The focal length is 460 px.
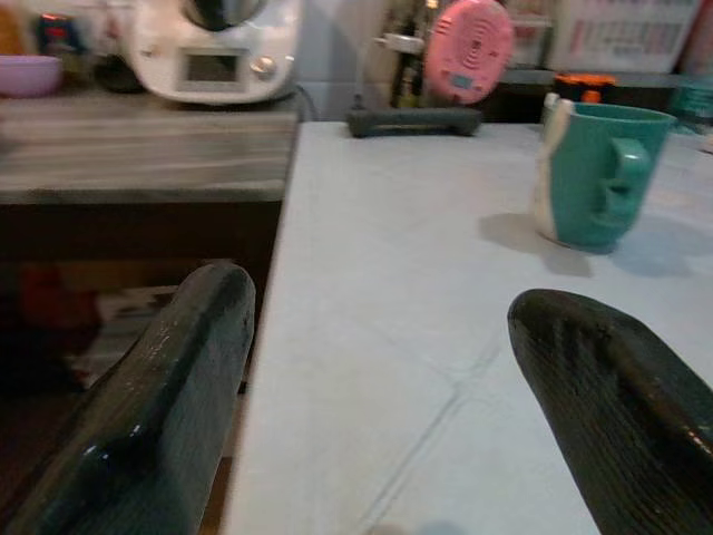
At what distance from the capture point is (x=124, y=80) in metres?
0.89

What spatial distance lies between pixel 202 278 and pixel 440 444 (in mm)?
127

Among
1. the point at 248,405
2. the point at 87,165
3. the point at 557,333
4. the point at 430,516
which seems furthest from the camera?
the point at 87,165

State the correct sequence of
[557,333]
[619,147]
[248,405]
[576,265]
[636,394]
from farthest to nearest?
[576,265] > [619,147] > [248,405] > [557,333] > [636,394]

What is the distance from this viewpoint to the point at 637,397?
0.208ft

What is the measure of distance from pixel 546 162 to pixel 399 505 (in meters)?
0.26

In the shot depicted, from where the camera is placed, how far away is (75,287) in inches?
38.67

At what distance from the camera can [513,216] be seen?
385 mm

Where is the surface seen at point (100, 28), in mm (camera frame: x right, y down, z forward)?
(-520, -475, 905)

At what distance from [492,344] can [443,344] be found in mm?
25

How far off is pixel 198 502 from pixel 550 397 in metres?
0.07

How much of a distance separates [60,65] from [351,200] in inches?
30.75

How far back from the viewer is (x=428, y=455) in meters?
0.17

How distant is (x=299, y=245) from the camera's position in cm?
33.0

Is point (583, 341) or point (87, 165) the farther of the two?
point (87, 165)

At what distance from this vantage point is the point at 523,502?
0.16 m

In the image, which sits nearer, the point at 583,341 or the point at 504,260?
the point at 583,341

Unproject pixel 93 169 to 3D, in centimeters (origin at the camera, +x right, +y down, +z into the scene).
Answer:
(-27.9, -10.0, 47.0)

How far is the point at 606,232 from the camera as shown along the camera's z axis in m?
0.31

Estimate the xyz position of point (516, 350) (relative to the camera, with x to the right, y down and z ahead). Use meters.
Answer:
(0.035, 0.019, 0.103)

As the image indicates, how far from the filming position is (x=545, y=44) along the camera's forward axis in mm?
742

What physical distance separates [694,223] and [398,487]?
0.37m
